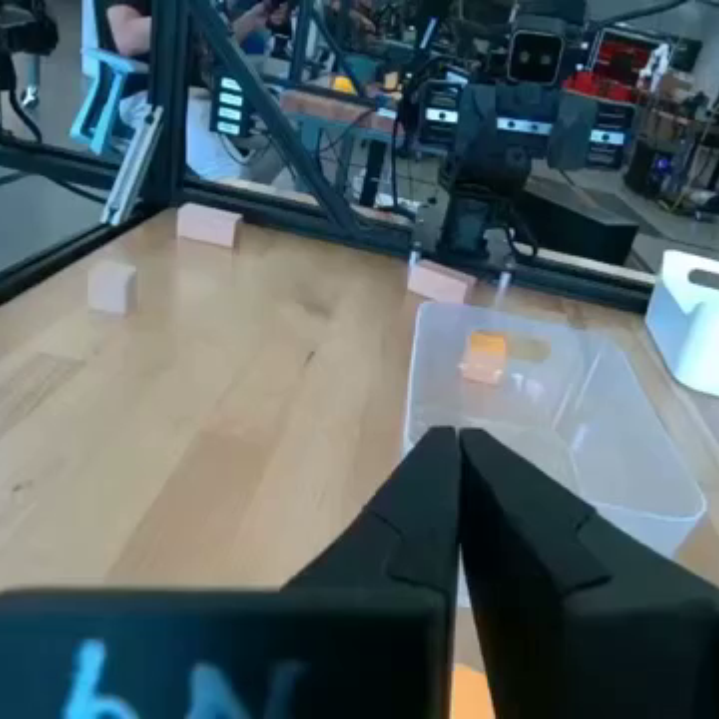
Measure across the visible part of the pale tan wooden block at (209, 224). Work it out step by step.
True size ≈ 6.1 cm
Endpoints: (179, 219), (236, 229)
Size in pixels = √((236 − 179)² + (229 − 219)²) = 58 px
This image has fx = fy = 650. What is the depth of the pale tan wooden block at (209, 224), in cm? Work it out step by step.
Depth = focal length × true size ÷ size in pixels = 650 × 6.1 ÷ 58 = 68.4 cm
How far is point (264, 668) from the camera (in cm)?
3.4
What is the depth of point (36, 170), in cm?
76.8
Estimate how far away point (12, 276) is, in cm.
51.3
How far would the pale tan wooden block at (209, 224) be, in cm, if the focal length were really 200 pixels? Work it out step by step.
Depth = focal length × true size ÷ size in pixels = 200 × 6.1 ÷ 58 = 21.0 cm
